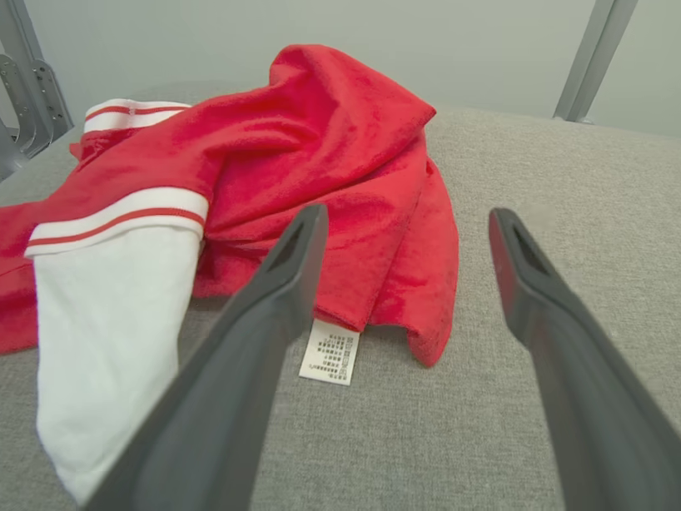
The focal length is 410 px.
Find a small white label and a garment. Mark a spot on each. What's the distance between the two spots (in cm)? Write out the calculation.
Small white label: at (326, 366), depth ≈ 19.4 cm
Garment: at (205, 171), depth ≈ 19.0 cm
Difference across the image ≈ 10.9 cm
Depth difference = 19.4 − 19.0 = 0.4 cm
Distance = √(difference across the image² + depth difference²) = √(10.9² + 0.4²) = 10.9 cm
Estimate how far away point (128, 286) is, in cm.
16.0
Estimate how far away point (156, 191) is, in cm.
17.6
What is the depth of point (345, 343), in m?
0.201
